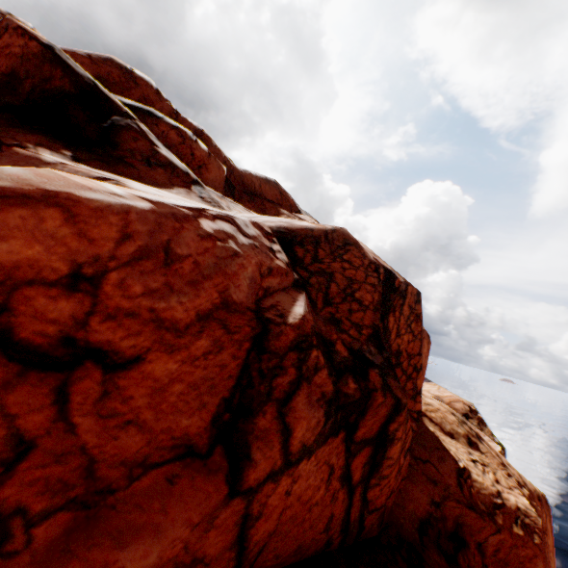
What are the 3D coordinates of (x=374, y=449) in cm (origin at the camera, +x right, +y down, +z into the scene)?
(222, 402, 755)

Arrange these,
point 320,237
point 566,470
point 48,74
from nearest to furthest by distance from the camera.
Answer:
1. point 320,237
2. point 48,74
3. point 566,470

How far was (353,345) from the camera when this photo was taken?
7344mm

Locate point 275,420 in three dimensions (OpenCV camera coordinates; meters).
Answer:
(-0.14, 2.47, 5.64)

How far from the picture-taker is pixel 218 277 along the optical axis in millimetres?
5378

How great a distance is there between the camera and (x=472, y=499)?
1060cm

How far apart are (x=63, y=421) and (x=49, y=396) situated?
39cm

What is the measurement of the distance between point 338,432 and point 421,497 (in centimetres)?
600

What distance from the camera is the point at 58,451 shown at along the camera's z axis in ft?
13.4

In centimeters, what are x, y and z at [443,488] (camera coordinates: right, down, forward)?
(540, 690, 1047)

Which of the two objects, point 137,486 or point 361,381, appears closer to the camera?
point 137,486

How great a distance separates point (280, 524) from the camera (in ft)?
18.3

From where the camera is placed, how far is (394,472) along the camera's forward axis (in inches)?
335

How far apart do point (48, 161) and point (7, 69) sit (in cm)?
635

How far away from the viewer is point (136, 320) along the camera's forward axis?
14.1 feet

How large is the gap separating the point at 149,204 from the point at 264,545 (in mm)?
6028

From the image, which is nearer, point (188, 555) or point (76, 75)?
point (188, 555)

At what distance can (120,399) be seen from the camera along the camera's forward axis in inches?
173

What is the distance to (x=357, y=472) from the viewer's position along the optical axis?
24.4 feet

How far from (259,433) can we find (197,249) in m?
3.34

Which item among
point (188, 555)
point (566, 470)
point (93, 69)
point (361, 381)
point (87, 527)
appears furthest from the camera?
point (566, 470)

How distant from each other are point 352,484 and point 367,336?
349cm

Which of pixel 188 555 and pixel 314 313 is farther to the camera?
pixel 314 313
